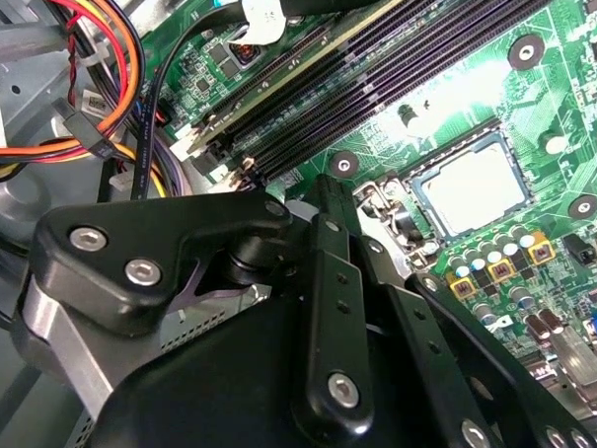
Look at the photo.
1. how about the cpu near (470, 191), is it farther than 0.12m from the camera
yes
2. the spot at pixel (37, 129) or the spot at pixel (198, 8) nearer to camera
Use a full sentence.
Between the spot at pixel (37, 129) and the spot at pixel (198, 8), the one more in the foreground is the spot at pixel (198, 8).
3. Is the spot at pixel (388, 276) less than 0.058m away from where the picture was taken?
no
